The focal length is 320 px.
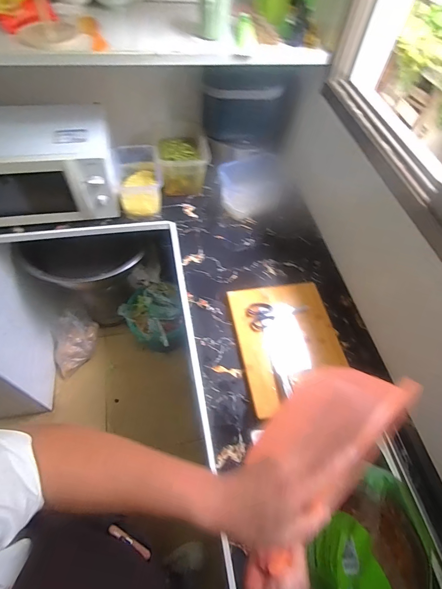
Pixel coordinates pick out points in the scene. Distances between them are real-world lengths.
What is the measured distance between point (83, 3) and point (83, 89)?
245mm

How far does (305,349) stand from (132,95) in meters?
1.045

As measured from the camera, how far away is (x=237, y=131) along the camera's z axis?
1.168 m

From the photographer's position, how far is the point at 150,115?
1175mm

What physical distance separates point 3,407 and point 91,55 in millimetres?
1240

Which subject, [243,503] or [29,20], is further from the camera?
[29,20]

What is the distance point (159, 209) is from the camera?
1121 millimetres

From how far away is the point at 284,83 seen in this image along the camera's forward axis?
100.7 cm

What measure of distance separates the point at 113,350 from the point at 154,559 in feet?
4.020

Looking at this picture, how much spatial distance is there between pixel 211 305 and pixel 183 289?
0.103m

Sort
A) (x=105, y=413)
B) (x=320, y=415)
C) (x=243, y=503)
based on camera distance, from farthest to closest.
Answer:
(x=105, y=413), (x=320, y=415), (x=243, y=503)

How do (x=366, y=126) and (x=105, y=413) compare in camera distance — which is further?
(x=105, y=413)

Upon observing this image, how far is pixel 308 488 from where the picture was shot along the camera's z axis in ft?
0.978

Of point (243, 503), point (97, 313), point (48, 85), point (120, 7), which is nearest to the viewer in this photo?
point (243, 503)

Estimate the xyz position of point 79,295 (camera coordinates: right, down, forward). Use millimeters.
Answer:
(-705, 6, 1580)

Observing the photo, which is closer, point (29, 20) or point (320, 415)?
point (320, 415)

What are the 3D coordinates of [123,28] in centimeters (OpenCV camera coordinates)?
(-25.1, -68.6, 81.5)

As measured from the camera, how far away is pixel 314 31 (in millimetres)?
814

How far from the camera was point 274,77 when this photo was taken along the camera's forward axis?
1.008 m

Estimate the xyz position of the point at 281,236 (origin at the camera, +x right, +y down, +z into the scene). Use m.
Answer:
(0.217, -0.209, 1.134)

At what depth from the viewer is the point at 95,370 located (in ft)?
5.080

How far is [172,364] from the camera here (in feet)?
5.053

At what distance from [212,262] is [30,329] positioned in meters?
0.890
